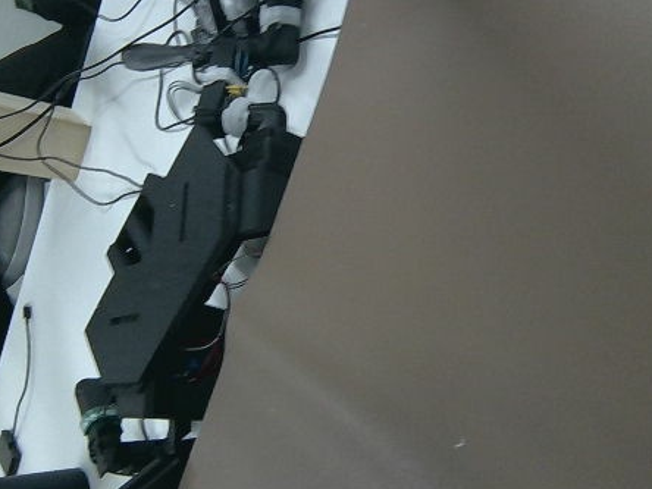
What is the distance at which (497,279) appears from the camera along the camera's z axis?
1.289 ft

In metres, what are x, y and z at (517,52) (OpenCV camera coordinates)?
(0.113, -0.114, 0.396)

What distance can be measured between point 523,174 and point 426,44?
121 mm

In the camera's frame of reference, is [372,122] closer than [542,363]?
No

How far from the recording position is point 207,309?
1.935 feet

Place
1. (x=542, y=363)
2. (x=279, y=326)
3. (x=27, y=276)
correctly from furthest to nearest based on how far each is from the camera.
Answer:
(x=27, y=276) > (x=279, y=326) > (x=542, y=363)

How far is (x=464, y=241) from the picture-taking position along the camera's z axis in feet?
1.351

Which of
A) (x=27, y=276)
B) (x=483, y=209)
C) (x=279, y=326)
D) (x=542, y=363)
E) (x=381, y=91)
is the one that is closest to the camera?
(x=542, y=363)

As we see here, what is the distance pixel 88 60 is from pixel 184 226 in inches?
24.61

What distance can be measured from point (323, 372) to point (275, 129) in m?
0.207

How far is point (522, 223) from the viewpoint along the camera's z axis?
384 millimetres

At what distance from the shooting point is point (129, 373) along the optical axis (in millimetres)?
621

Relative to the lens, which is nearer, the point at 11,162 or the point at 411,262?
the point at 411,262

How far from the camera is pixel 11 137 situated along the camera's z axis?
0.935 metres

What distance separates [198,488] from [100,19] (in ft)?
2.584

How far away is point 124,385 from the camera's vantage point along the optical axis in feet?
2.066

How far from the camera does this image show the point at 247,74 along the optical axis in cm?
66.2

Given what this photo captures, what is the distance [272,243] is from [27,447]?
794 millimetres

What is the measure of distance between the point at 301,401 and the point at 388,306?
0.109m

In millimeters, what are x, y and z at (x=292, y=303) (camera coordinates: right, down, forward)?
(-25, 45, 523)

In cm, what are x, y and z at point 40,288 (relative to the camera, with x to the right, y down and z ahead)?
(-47.6, 7.3, 115.6)

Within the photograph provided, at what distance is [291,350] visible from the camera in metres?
0.519

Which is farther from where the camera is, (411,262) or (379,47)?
(379,47)
